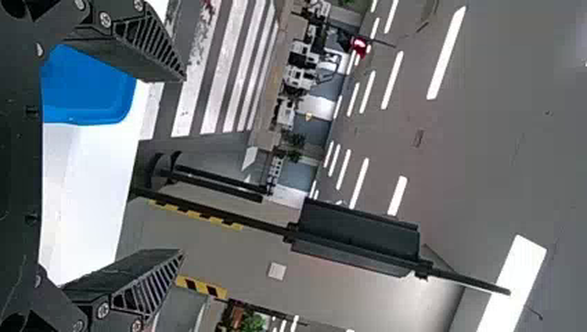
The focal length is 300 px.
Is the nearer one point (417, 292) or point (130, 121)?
point (130, 121)

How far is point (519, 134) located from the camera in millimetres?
2306

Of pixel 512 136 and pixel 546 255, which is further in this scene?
pixel 512 136

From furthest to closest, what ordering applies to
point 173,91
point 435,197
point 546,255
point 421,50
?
1. point 421,50
2. point 435,197
3. point 173,91
4. point 546,255

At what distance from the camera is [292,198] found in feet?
35.021

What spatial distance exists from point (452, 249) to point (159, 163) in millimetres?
2645

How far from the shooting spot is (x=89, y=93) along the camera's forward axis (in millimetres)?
308

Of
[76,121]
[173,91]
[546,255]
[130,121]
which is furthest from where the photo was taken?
[173,91]

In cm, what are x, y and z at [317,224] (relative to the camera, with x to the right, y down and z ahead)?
(13.3, 34.2, 169.5)

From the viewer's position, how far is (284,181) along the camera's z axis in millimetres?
10638

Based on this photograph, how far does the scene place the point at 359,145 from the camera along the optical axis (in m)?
7.474

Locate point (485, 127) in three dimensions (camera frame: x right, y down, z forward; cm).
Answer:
(176.2, -33.7, 274.6)

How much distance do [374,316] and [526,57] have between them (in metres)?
2.466

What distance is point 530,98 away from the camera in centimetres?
229.0

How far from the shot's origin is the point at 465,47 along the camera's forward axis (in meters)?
3.524

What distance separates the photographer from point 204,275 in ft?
7.912

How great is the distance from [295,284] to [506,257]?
1.545 metres

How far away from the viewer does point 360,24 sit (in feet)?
31.179

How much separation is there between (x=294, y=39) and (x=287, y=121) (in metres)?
2.631

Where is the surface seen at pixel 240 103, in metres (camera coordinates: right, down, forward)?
(-0.804, -0.916, 4.468)

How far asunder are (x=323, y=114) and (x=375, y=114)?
12.518 feet

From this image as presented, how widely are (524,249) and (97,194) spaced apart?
243.5 cm
